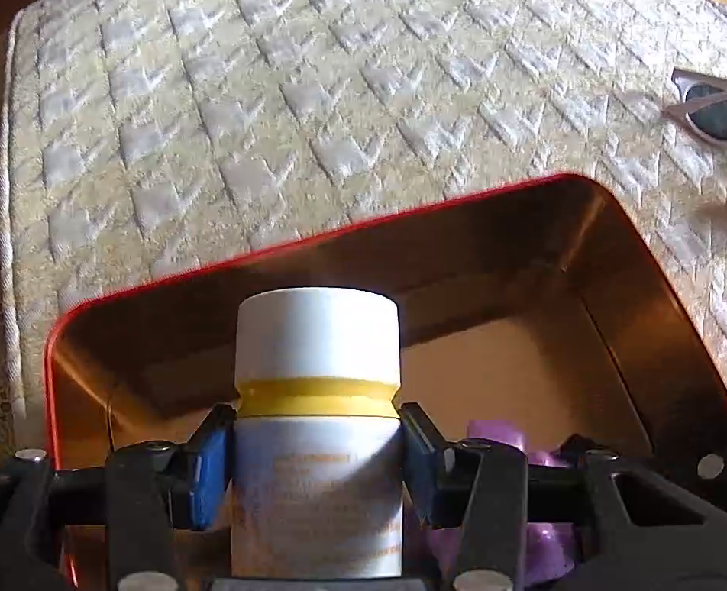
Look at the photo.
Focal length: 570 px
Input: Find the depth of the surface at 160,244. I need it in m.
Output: 0.232 m or so.
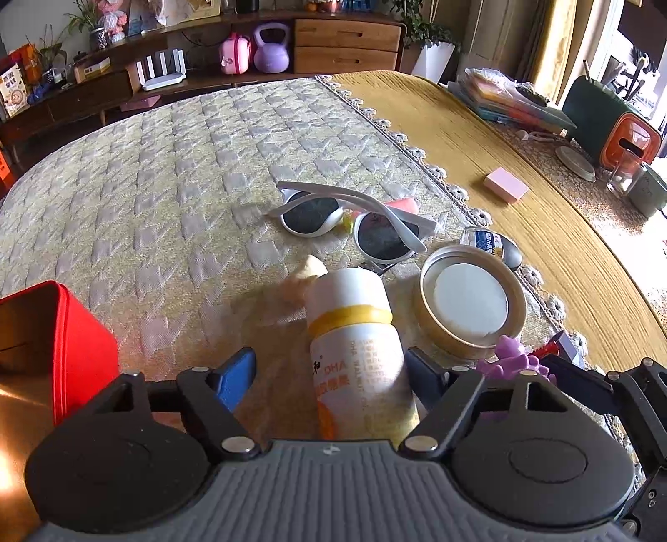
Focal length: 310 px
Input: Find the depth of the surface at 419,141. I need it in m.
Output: 0.323 m or so.
